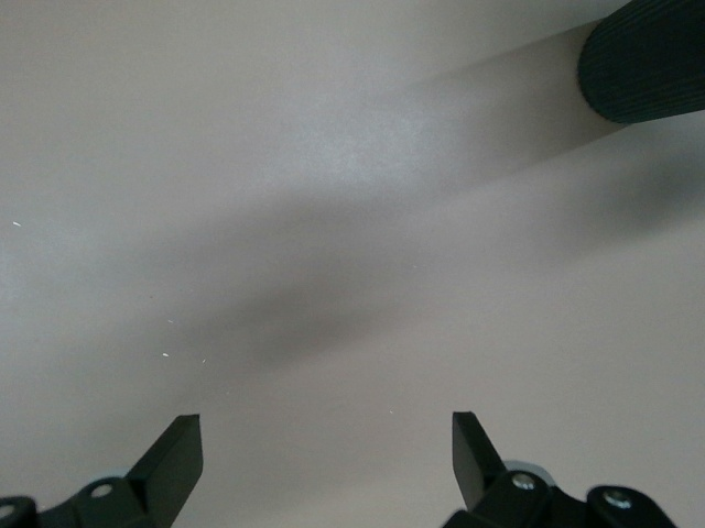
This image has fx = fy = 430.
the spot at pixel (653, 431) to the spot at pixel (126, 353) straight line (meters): 0.54
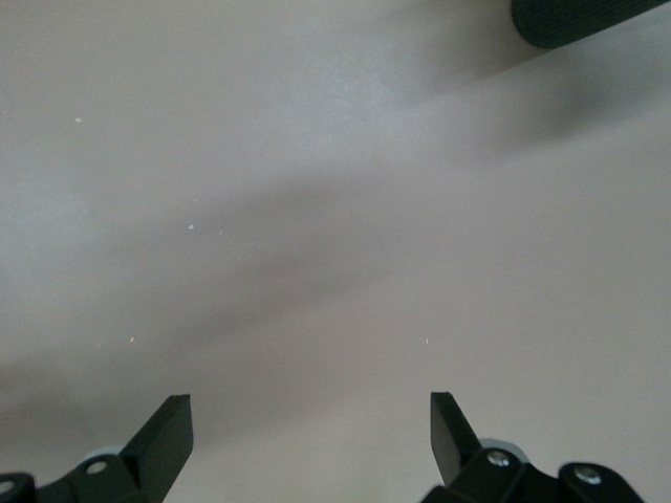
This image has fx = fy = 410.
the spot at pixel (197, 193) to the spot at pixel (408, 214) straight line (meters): 0.26
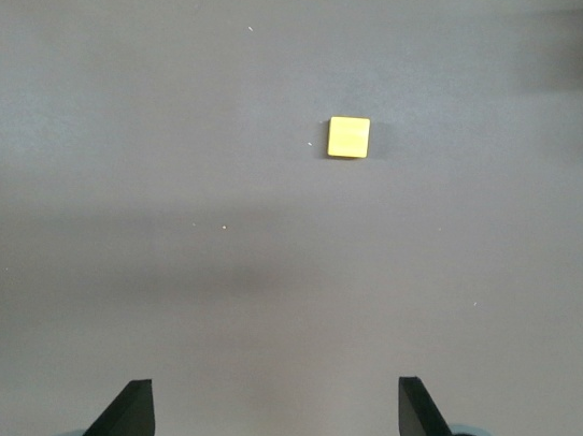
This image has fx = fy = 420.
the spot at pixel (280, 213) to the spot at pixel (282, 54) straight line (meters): 0.22
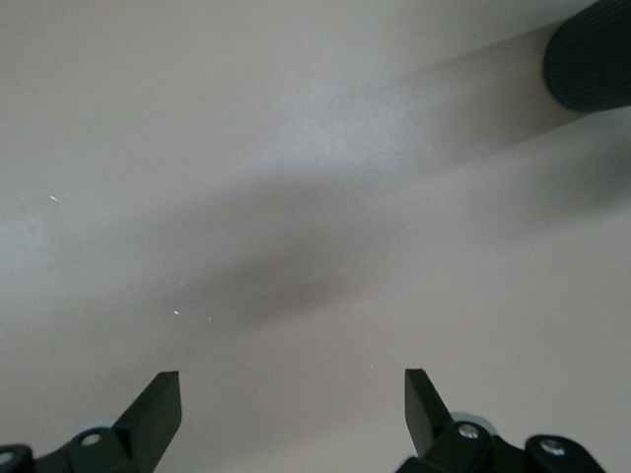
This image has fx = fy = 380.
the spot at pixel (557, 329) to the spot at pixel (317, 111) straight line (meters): 0.36
